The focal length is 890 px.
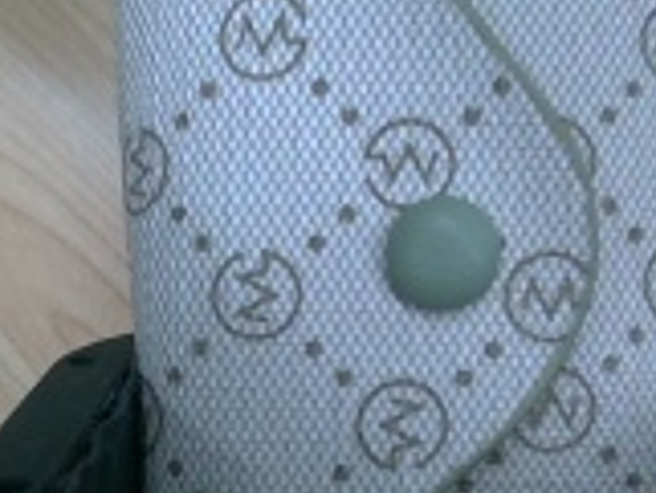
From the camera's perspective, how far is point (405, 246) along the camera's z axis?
0.077 meters

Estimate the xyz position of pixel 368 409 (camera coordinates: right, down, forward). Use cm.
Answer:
(0.4, 1.4, 7.7)

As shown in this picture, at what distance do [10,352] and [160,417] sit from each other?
11.6 centimetres

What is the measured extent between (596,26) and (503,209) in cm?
1.9

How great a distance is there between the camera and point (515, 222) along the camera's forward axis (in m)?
0.079

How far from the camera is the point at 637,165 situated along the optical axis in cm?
8.1

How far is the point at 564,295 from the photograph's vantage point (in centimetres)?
7.9

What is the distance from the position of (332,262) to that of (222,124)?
1.6 centimetres

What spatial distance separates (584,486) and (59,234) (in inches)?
5.48

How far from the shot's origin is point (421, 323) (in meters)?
0.078

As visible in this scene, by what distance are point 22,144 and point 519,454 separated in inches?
5.72

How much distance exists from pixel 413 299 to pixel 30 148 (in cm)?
13.6

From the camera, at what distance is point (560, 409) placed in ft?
0.257

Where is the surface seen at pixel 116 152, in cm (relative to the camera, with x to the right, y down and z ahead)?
(-4.5, -2.0, 19.4)

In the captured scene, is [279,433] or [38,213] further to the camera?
[38,213]

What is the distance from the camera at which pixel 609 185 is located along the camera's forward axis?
0.080 m

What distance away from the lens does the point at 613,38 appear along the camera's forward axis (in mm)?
81

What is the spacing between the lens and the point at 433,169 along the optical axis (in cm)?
7.9

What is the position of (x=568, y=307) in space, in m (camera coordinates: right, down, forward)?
(0.021, 0.006, 0.079)

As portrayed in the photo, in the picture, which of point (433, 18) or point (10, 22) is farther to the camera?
point (10, 22)

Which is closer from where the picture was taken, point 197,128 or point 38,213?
point 197,128
